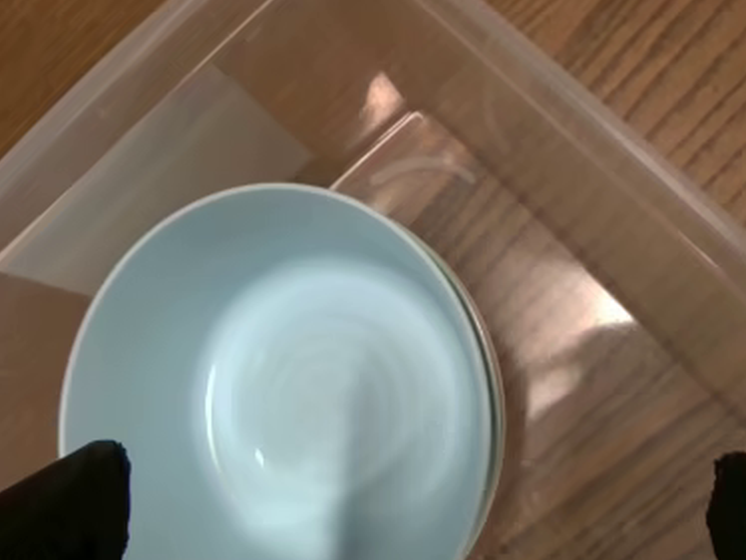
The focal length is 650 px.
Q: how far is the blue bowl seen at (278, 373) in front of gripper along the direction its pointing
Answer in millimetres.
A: Estimated 101 mm.
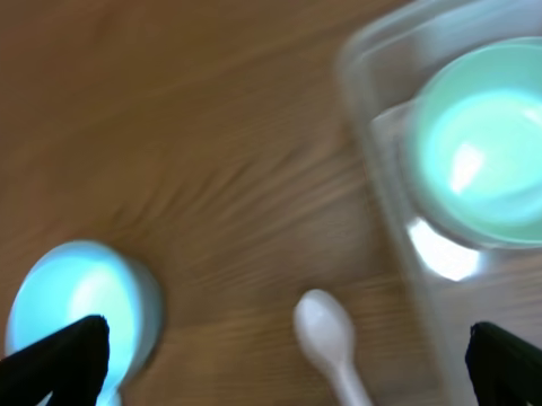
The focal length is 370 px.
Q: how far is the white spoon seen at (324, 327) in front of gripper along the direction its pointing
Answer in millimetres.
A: Estimated 129 mm.
